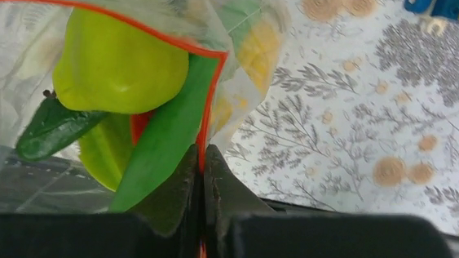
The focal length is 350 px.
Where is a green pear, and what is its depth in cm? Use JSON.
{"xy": [117, 68], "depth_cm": 17.3}
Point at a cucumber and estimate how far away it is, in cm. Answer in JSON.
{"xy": [53, 128], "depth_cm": 21.9}
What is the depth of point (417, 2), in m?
0.35
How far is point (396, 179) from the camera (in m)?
0.42
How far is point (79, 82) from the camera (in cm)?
18.6
